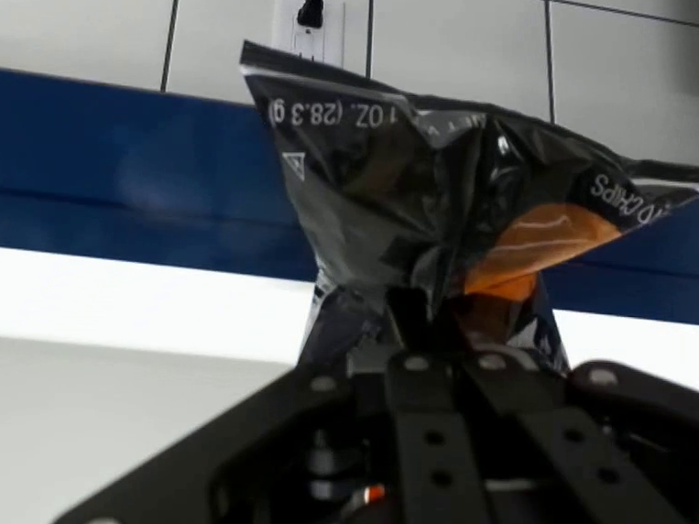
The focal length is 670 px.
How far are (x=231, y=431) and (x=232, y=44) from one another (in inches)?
24.39

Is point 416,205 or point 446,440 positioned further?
point 416,205

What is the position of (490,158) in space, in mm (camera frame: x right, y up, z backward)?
(30, 22, -144)

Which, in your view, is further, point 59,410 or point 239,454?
point 59,410

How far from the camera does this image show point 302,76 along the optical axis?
0.142 metres

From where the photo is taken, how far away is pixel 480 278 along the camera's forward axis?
0.523 feet

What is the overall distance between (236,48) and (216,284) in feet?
1.472

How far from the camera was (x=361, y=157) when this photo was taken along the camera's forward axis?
14.4 centimetres

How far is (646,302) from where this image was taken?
0.984ft

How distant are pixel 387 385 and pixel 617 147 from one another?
70.2 centimetres

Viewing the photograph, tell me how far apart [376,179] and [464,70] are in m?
0.619

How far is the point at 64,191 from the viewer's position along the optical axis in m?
0.251

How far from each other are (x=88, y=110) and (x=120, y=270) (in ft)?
0.215

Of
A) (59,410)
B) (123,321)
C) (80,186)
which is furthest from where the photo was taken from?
(59,410)

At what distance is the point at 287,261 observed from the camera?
264 millimetres

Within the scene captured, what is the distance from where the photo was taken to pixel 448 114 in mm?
143

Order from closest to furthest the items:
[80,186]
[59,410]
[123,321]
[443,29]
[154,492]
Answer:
[154,492]
[80,186]
[123,321]
[59,410]
[443,29]

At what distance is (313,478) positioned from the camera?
11.5 centimetres

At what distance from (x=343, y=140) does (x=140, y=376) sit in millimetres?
453

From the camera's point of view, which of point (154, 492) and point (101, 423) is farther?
point (101, 423)

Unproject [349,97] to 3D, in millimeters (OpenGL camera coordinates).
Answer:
(0, 35, -141)

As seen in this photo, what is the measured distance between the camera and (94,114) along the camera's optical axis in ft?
0.857

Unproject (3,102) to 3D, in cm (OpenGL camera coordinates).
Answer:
(-13.6, 6.3, -25.3)
